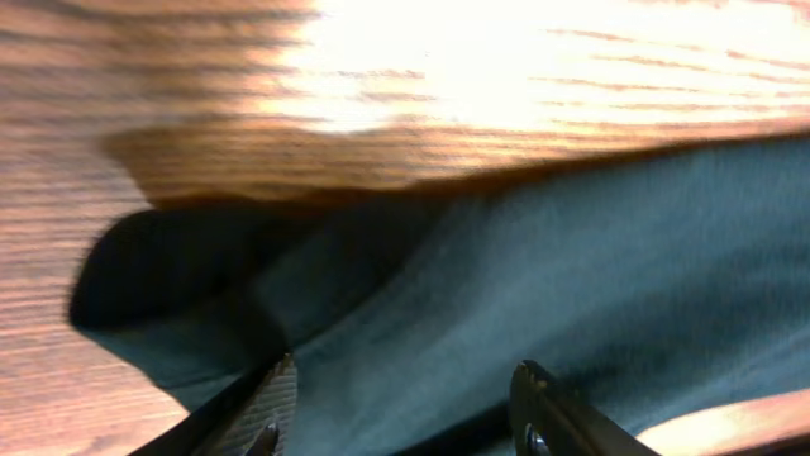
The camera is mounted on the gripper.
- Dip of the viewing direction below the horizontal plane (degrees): 51
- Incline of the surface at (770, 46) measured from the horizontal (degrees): 0
